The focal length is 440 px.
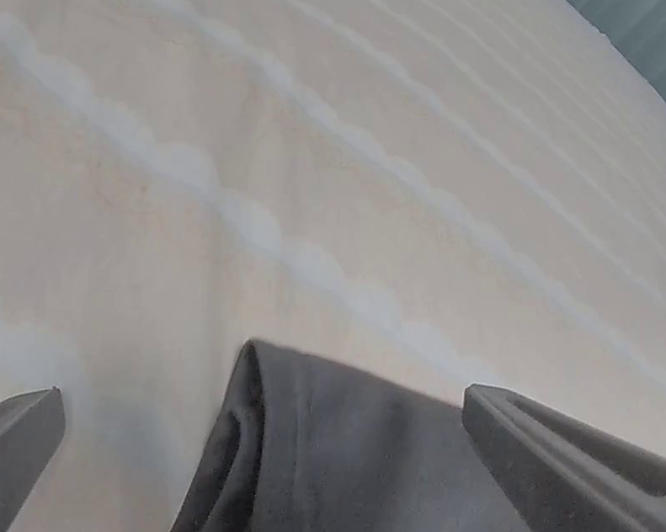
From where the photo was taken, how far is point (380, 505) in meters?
0.126

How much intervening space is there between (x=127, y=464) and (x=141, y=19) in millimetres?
175

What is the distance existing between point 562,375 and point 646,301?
15.8 cm

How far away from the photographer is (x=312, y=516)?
4.53 inches

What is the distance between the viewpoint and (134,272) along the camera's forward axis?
4.73 inches

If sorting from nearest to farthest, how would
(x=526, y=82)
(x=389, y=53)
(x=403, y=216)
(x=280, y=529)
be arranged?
(x=280, y=529) → (x=403, y=216) → (x=389, y=53) → (x=526, y=82)

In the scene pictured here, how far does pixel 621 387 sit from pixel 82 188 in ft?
0.948

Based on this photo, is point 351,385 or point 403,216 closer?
point 351,385

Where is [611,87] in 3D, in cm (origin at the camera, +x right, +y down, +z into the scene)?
(47.0, -27.2, 62.9)

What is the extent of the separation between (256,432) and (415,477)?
0.054m

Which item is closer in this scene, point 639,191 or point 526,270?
point 526,270

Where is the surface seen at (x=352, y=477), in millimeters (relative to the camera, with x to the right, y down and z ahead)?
(7, 62, 126)

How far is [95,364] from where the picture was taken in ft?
0.344

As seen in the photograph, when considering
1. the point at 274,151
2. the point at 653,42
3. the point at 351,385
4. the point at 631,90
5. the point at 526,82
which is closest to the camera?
the point at 351,385

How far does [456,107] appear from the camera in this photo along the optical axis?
0.273 m

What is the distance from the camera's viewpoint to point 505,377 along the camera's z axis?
0.188 metres

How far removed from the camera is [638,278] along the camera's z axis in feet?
1.035

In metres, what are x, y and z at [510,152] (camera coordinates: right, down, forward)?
(0.123, -0.073, 0.285)

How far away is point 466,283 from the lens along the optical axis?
0.656 ft

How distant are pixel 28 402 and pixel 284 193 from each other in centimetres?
11.3

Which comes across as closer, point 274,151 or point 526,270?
point 274,151

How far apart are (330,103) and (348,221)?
0.222 feet

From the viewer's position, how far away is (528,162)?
295mm
